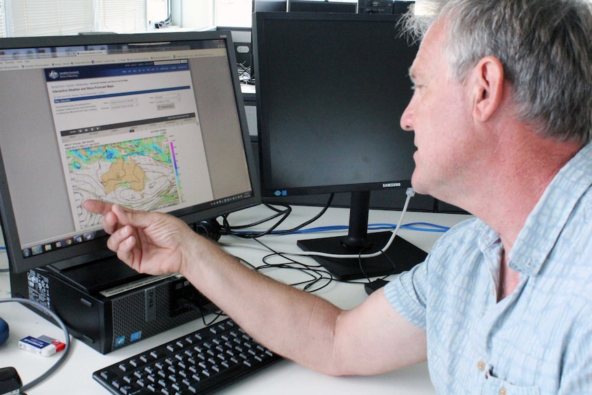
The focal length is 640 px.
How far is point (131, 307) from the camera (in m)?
1.11
